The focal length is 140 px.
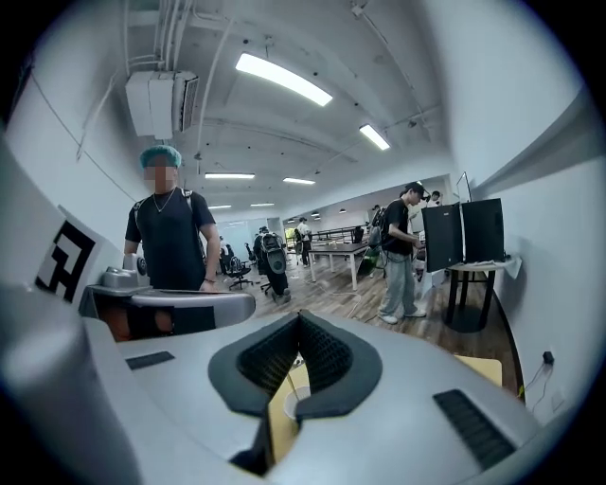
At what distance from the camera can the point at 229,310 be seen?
3.99 inches

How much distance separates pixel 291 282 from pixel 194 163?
169.53 inches

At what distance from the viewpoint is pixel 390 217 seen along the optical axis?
1299 millimetres

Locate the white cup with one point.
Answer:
[302, 392]

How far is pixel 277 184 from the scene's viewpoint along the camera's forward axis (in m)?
6.04

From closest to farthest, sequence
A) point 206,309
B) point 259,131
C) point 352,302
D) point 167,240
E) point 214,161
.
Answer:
point 206,309 → point 167,240 → point 352,302 → point 259,131 → point 214,161

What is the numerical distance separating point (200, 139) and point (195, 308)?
2.89 meters

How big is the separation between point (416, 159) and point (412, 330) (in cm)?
415.0

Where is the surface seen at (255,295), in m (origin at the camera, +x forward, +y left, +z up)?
(2.984, 0.993, -1.232)

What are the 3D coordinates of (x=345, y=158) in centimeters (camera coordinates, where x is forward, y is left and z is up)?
(425.8, -148.8, 267.1)

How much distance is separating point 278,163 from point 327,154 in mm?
1614

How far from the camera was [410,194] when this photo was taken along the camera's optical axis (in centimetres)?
126.2

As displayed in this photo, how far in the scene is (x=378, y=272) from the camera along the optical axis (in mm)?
3014

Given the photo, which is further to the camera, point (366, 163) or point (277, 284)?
point (366, 163)

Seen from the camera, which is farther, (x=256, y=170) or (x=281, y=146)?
(x=256, y=170)

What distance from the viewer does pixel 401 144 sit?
3.03 metres

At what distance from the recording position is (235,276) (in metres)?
3.50

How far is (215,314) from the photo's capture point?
9.2 cm
